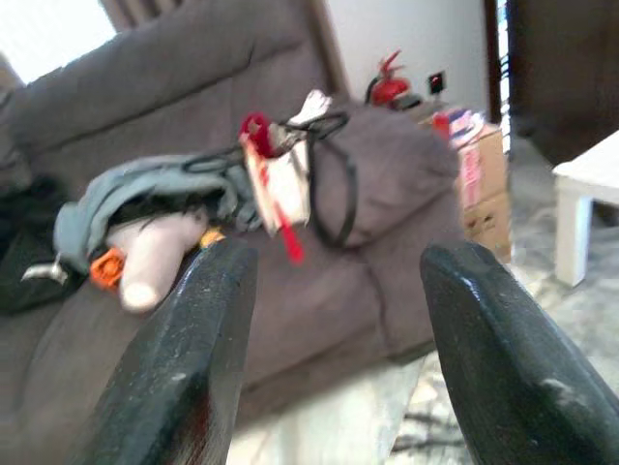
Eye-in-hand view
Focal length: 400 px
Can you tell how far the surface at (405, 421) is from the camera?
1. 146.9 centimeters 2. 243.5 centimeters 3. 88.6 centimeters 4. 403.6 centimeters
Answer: 3
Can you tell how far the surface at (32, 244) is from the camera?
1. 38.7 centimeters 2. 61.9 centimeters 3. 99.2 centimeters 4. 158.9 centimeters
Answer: 3
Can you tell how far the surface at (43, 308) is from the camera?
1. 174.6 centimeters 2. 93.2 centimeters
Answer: 2
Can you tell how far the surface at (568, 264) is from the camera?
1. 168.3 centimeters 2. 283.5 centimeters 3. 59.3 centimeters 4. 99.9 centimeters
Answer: 4
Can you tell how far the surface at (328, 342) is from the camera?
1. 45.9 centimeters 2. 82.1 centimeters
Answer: 2
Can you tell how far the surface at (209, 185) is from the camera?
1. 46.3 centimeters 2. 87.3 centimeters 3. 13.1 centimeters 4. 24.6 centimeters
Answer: 2
